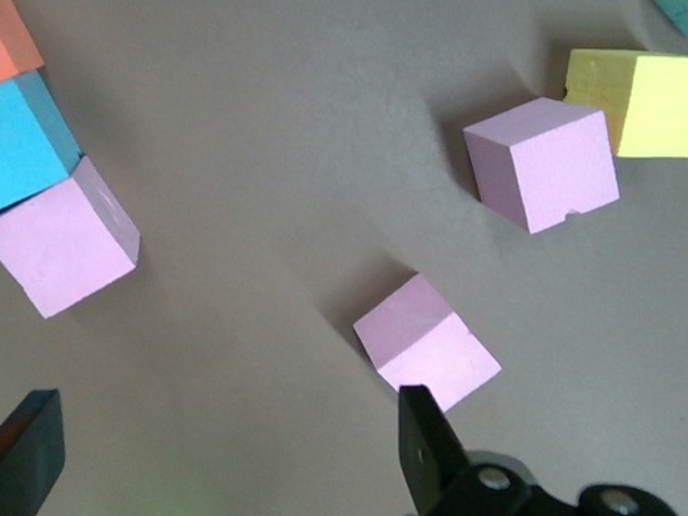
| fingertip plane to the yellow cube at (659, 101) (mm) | 177 |
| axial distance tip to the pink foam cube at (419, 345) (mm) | 189 |
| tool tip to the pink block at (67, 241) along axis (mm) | 149 |
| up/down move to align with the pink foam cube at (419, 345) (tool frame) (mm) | 63 down |
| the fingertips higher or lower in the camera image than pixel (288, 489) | higher |
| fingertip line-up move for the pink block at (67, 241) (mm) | 97 left and 12 up |
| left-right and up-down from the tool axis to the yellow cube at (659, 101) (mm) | 240 right and 89 up |
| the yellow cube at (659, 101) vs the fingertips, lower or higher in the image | higher |
